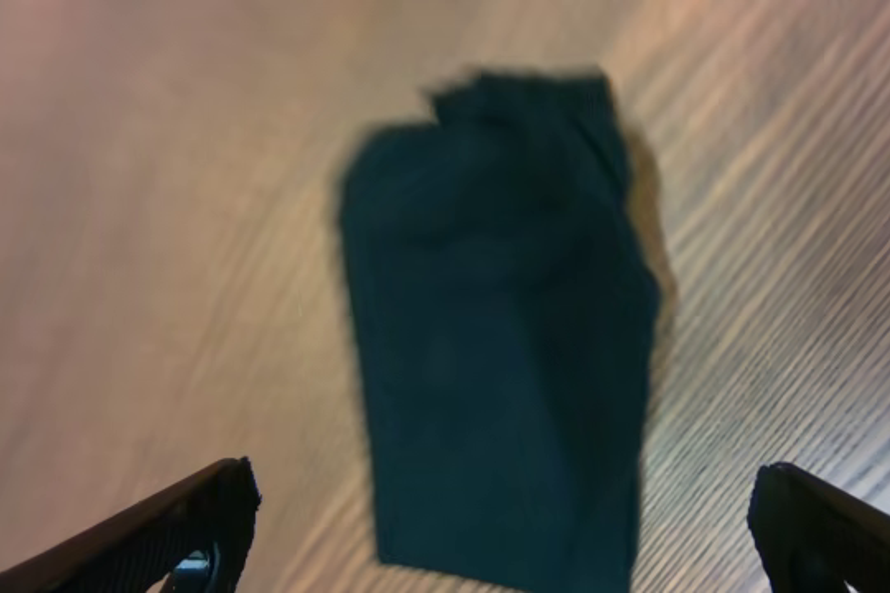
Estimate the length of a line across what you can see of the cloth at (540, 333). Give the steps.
Real span ≈ 14.0 cm
Opposite edges: (360, 354), (653, 321)
Span in the image = sqrt((653 - 360)^2 + (354 - 321)^2) = 295 px
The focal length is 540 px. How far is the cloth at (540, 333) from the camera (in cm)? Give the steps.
Distance = focal length * real span / span in the image = 540 * 14.0 / 295 = 25.6 cm
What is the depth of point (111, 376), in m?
0.32
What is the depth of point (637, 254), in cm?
21.9
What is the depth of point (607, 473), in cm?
22.7
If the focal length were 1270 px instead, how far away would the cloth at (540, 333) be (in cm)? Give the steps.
Distance = focal length * real span / span in the image = 1270 * 14.0 / 295 = 60.3 cm
